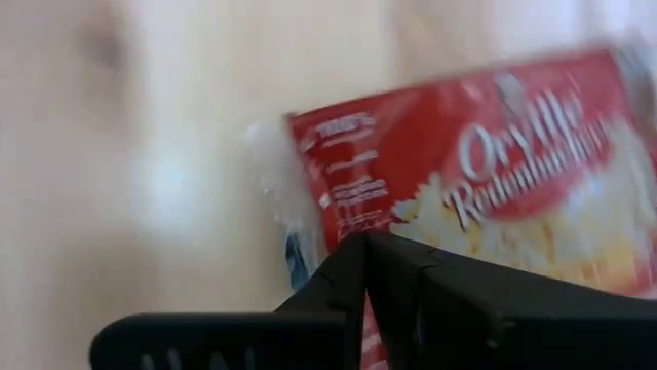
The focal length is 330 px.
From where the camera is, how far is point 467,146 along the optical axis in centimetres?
12.2

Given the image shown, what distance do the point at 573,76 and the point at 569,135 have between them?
0.024 metres

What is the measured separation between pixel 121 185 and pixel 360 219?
0.073m

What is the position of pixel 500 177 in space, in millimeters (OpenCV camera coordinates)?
(64, -4, 125)

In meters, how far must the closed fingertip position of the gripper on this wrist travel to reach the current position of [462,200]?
0.042

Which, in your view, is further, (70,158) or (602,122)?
(602,122)

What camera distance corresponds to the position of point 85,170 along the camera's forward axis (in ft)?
0.312

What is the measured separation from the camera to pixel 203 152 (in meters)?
0.102

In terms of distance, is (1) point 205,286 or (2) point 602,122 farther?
(2) point 602,122

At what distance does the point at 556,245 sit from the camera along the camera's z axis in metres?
0.129

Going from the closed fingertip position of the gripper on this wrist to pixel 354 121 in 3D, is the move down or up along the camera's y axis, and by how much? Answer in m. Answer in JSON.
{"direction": "up", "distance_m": 0.042}

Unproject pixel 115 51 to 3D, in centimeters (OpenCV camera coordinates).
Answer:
(-6.4, -4.1, 9.8)

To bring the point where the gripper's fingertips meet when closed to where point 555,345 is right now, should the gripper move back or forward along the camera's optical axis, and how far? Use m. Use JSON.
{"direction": "back", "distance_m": 0.075}

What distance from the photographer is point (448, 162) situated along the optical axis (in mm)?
120

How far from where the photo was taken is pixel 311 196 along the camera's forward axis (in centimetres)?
11.1

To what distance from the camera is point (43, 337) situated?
0.091 m

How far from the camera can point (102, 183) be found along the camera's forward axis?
9.6cm

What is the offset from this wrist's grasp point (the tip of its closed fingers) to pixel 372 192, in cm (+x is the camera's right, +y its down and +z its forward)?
(0.4, -1.8, 0.2)

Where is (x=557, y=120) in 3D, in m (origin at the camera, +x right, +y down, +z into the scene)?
(0.090, -0.027, 0.131)

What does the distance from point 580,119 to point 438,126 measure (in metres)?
0.064

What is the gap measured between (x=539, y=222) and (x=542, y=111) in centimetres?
4.3

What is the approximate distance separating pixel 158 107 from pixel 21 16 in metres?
0.043

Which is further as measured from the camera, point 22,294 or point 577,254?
point 577,254

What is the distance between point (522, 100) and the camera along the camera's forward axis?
127mm

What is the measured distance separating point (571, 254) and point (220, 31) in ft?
0.501
